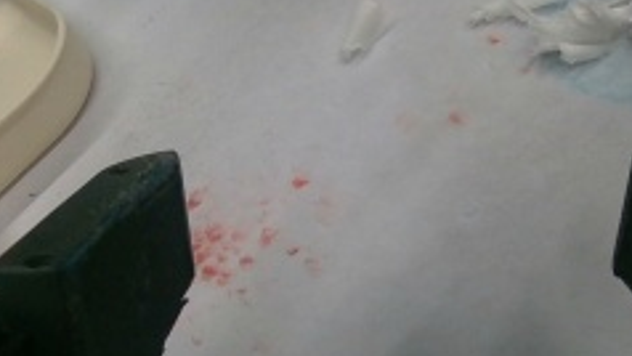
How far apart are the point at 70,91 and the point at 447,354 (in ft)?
0.50

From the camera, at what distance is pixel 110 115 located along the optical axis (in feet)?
0.67

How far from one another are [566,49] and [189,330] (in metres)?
0.12

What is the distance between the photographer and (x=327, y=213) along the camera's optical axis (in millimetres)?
151

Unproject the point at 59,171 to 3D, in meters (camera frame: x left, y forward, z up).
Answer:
(0.082, 0.196, 0.002)

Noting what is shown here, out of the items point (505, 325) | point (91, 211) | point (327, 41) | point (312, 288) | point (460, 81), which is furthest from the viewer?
point (327, 41)

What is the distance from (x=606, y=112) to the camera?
0.457 feet

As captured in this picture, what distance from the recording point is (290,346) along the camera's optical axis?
0.13m

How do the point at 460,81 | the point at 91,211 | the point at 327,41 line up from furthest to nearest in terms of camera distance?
1. the point at 327,41
2. the point at 460,81
3. the point at 91,211

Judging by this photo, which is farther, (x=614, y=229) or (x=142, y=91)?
(x=142, y=91)

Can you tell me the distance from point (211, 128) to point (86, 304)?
0.12m

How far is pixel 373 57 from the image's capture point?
0.581ft

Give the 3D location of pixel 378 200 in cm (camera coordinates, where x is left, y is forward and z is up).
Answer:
(-1.6, 14.8, -0.6)

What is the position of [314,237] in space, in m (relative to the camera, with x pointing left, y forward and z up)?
(0.000, 0.148, -0.015)

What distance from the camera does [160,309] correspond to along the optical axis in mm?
82

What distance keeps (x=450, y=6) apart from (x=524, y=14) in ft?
0.08

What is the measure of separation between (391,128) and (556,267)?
0.194ft

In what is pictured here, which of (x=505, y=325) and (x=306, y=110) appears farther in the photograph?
(x=306, y=110)

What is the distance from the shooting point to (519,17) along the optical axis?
0.543 ft

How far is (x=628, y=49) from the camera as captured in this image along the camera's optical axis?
5.81 inches

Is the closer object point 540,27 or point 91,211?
point 91,211

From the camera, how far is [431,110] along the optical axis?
0.520ft

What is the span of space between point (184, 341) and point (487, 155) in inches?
3.51
